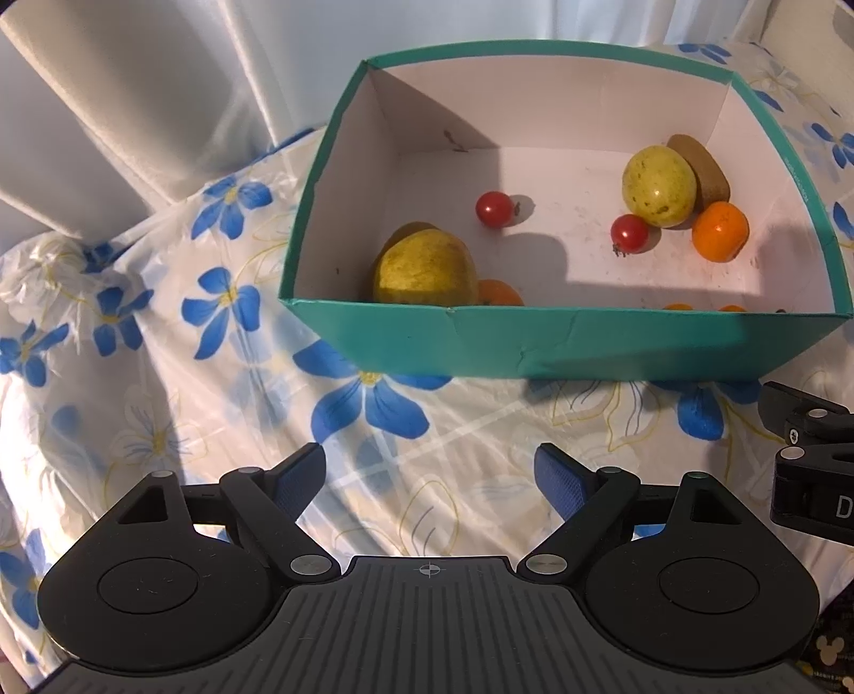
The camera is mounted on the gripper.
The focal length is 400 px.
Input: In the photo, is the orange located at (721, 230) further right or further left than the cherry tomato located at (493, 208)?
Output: right
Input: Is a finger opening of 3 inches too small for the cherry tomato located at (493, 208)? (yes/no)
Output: no
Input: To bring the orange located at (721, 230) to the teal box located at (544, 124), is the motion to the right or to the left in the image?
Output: left
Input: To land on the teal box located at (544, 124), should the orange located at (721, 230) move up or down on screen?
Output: up
